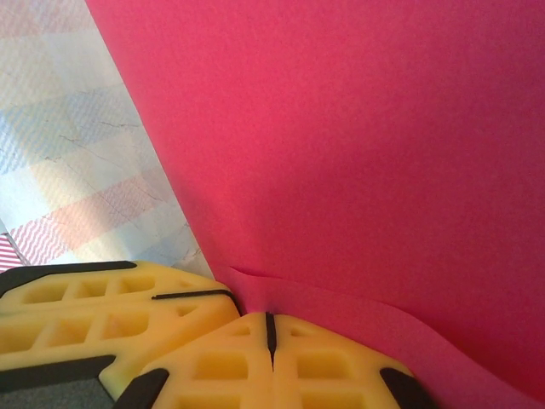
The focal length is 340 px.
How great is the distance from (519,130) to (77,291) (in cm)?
10.6

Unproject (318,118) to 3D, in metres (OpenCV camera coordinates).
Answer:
(0.008, -0.014, 0.053)

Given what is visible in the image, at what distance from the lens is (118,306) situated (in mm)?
88

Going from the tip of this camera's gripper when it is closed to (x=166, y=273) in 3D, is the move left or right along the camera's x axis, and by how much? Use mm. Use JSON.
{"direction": "left", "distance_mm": 34}

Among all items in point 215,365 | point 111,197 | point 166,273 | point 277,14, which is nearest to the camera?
point 277,14

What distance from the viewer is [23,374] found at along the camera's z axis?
0.07 m

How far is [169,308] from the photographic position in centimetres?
8.8

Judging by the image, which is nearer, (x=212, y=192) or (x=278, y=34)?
(x=278, y=34)

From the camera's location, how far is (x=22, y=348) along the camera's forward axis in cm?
8.0

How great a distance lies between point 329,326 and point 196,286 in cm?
4.2

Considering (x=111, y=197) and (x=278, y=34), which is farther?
(x=111, y=197)

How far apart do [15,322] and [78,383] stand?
2.8 centimetres

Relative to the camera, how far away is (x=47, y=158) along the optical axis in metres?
0.17

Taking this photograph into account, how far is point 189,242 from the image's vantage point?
0.11 m

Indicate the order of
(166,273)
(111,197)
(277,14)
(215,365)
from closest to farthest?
(277,14) < (215,365) < (166,273) < (111,197)

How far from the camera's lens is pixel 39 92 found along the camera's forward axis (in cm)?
13.4

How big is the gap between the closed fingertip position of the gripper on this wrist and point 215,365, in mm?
26

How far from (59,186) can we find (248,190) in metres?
0.15

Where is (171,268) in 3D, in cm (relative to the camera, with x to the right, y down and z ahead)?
(-3.1, 2.0, 10.8)

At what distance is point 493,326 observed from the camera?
0.164ft

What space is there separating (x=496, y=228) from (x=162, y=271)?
9.1cm

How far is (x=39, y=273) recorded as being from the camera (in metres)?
0.10

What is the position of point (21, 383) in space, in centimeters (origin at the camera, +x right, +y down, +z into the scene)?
(-4.8, 3.4, 6.5)

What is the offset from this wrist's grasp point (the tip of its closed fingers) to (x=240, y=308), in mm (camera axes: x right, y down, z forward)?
(-10, -5, 6)

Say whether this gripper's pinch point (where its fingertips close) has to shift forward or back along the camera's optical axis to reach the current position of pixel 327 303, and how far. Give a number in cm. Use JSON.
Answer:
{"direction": "back", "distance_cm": 1.9}

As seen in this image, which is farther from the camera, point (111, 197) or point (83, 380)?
point (111, 197)
